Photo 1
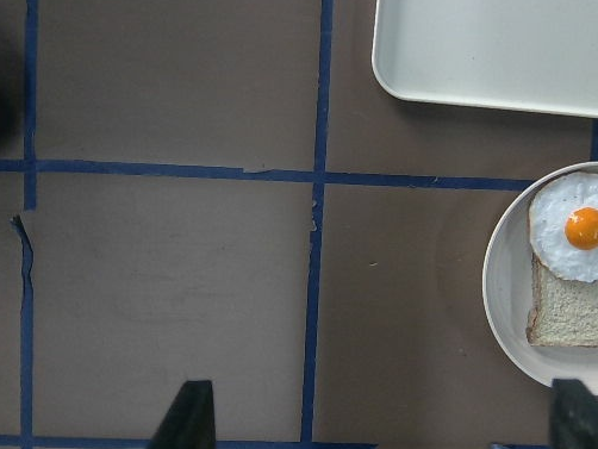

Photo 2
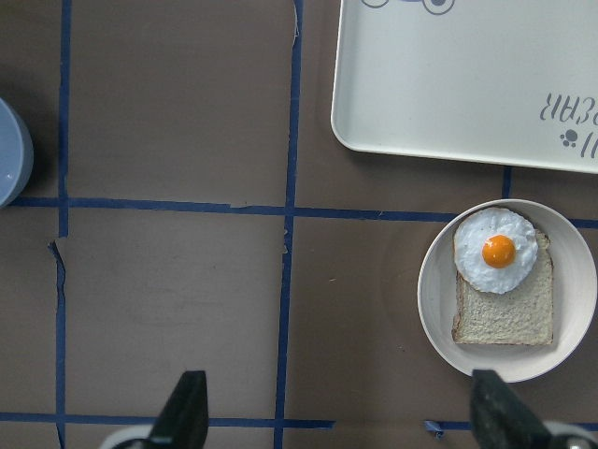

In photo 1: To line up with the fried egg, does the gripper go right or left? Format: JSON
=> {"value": "right"}
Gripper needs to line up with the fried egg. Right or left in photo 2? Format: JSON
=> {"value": "right"}
